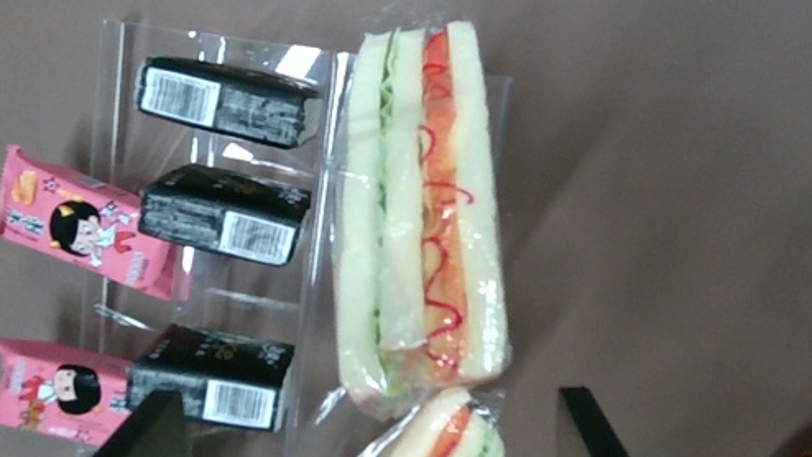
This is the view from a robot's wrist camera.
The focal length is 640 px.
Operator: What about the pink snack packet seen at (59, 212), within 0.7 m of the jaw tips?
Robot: yes
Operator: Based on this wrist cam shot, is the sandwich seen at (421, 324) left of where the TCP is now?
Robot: no
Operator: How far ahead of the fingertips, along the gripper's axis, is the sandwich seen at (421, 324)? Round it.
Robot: 0.03 m
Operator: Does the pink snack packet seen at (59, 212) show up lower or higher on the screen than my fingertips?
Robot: higher
